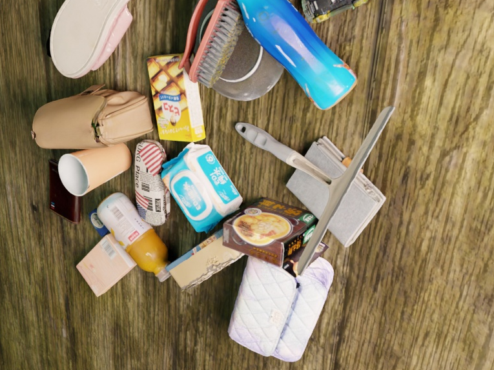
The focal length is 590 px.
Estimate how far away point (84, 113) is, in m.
0.98
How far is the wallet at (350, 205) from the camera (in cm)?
84.5
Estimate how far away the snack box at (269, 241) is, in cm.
88.9
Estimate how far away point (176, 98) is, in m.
0.95
